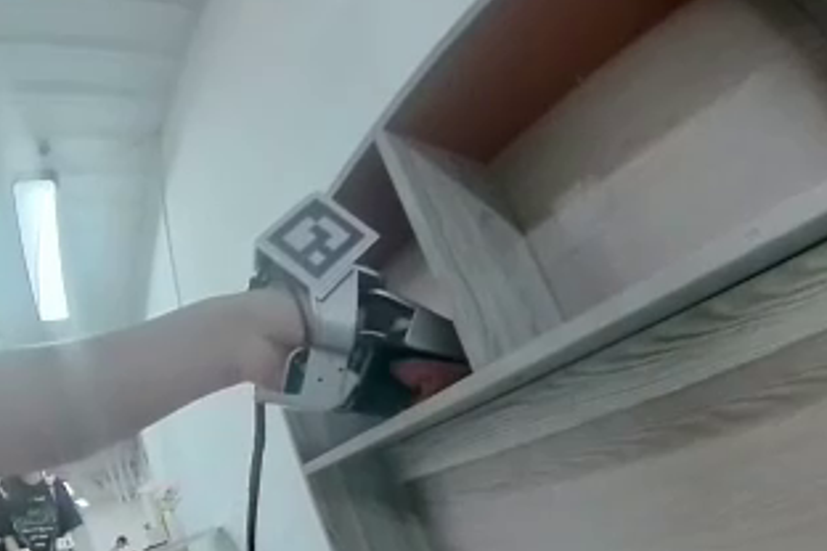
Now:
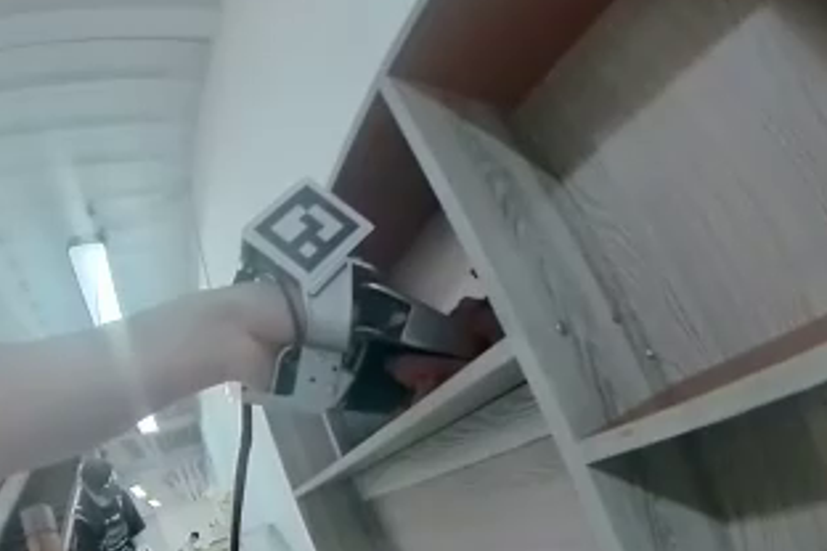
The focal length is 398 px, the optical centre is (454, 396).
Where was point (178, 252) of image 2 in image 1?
[137, 201]
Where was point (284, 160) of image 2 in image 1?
[325, 41]
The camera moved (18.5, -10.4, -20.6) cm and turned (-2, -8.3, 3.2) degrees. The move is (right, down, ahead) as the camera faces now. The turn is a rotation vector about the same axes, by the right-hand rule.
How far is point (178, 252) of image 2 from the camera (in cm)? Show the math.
Match in image 1: (137, 201)
Lens distortion: too large to triangulate
Depth ≈ 222.5 cm
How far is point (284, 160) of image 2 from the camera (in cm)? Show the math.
Match in image 1: (325, 41)
Lens distortion: too large to triangulate
Depth ≈ 73.6 cm
